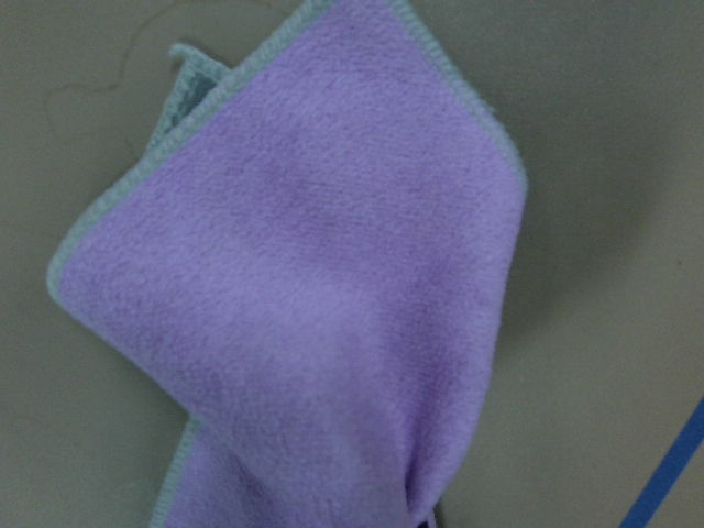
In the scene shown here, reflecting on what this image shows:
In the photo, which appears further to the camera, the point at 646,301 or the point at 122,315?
the point at 646,301

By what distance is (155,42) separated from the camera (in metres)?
0.150

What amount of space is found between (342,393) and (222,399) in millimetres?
34

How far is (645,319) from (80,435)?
0.207m

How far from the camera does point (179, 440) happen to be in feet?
0.618

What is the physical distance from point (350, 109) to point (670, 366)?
0.143 m

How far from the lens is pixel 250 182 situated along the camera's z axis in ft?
0.500

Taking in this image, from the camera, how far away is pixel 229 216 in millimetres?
152

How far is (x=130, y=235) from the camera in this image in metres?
0.149

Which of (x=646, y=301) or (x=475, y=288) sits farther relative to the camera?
(x=646, y=301)

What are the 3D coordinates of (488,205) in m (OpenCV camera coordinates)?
(0.040, -0.017, 0.151)

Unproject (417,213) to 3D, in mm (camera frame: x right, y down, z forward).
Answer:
(19, -15, 153)

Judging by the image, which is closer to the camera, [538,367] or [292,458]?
[292,458]

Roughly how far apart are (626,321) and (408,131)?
0.101 meters

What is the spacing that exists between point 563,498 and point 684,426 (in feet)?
0.171

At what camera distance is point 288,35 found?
149 millimetres

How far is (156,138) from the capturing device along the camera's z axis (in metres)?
0.158

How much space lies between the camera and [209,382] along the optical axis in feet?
0.473

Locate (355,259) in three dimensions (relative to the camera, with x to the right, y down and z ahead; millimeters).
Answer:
(1, -1, 152)

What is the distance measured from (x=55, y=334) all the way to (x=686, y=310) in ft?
0.716

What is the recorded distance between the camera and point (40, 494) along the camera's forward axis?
195mm
